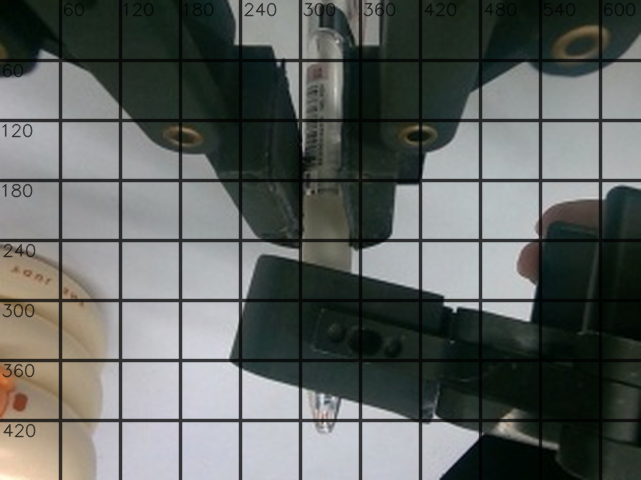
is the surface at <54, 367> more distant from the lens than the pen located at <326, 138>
Yes
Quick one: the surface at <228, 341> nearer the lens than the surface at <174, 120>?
No
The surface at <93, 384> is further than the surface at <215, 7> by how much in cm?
12.7 cm
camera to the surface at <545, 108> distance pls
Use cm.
24.9 cm
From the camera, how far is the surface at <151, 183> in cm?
21.1 cm
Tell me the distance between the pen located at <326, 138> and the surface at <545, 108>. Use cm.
21.1 cm
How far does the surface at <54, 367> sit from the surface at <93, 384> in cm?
2.3 cm
